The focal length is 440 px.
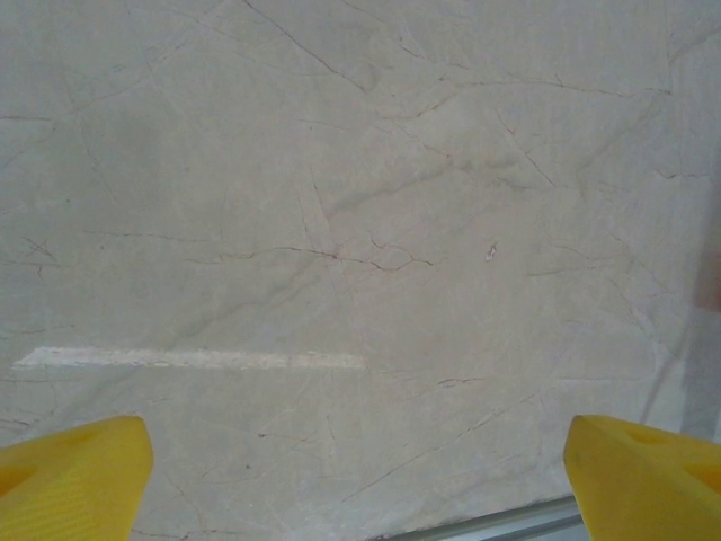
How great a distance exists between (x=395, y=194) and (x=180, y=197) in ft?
0.29

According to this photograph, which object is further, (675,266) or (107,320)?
(675,266)

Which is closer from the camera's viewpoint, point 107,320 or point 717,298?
point 107,320

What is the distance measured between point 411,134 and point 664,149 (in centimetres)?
19.3

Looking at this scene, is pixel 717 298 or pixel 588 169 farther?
pixel 717 298

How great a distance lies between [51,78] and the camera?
0.420 ft

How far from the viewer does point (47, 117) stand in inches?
5.11

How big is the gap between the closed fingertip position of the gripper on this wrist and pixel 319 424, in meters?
0.12

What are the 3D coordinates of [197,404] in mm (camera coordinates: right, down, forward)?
(-61, 52, 173)

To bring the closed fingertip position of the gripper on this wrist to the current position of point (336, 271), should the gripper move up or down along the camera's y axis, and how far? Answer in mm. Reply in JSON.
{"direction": "up", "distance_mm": 36}

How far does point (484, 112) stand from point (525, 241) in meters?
0.07

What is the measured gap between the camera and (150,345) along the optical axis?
0.522 ft

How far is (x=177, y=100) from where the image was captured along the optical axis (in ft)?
0.47

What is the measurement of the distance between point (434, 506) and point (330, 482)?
7.8cm

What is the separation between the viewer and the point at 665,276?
312 mm

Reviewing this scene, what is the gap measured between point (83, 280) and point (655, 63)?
1.015 ft

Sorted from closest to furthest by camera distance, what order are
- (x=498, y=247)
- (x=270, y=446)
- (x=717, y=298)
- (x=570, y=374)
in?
(x=270, y=446) → (x=498, y=247) → (x=570, y=374) → (x=717, y=298)

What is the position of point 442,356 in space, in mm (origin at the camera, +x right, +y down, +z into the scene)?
(45, 44, 228)

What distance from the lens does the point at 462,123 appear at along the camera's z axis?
20.0cm

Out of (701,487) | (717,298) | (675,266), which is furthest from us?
(717,298)

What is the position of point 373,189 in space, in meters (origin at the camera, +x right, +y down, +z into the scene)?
(0.008, -0.035, 0.186)

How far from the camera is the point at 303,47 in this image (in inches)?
6.27

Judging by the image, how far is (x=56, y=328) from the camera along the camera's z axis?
0.14 m

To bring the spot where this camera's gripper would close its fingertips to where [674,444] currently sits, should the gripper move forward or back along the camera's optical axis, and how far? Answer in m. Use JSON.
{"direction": "back", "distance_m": 0.018}

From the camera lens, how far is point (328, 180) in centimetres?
17.6

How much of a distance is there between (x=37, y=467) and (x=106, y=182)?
0.10 m

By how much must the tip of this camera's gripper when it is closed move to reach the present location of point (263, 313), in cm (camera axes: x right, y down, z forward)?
(-3.7, -1.8, 8.4)
